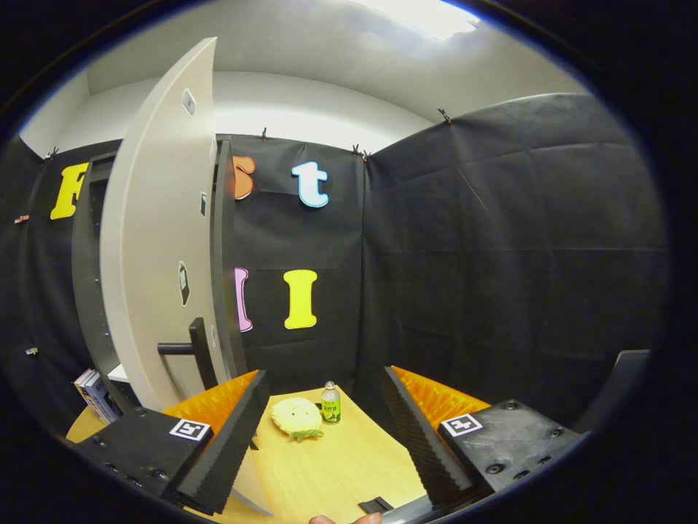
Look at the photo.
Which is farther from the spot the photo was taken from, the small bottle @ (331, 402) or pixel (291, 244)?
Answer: pixel (291, 244)
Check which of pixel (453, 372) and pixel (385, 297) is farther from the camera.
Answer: pixel (385, 297)
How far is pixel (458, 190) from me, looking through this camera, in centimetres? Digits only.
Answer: 70.4
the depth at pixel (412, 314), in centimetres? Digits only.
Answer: 88.2
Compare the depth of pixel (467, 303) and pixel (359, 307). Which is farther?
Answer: pixel (359, 307)
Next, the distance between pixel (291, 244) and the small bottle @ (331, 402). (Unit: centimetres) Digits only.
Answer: 72.3
